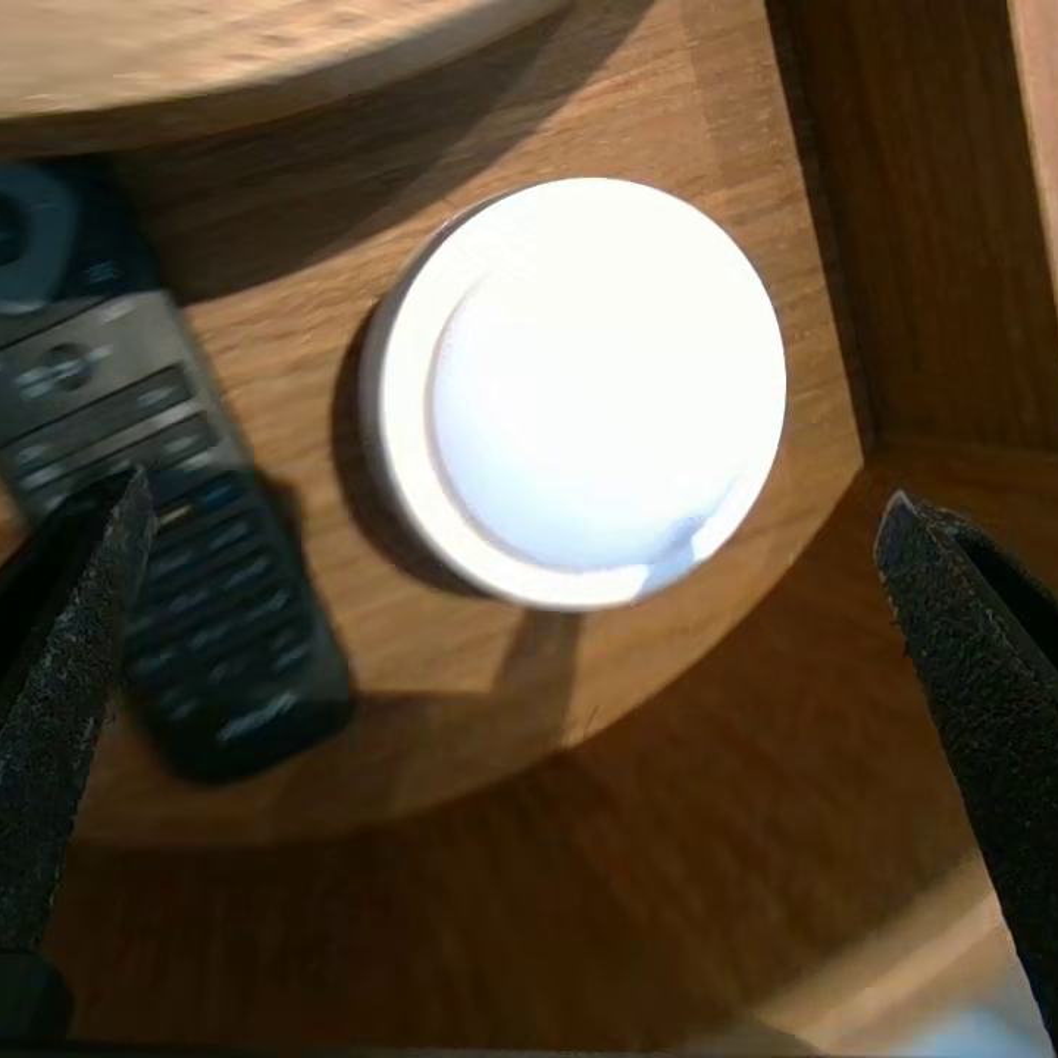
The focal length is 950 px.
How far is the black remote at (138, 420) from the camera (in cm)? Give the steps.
Actual span ≈ 4.8 cm
Edge pixels: (12, 493), (211, 378)
Apparent span = sqrt((211 - 12)^2 + (493 - 378)^2) = 230 px
Depth = focal length * actual span / apparent span = 950 * 4.8 / 230 = 19.8 cm
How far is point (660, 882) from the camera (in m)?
0.187
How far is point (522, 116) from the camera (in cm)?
22.7
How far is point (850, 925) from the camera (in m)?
0.157
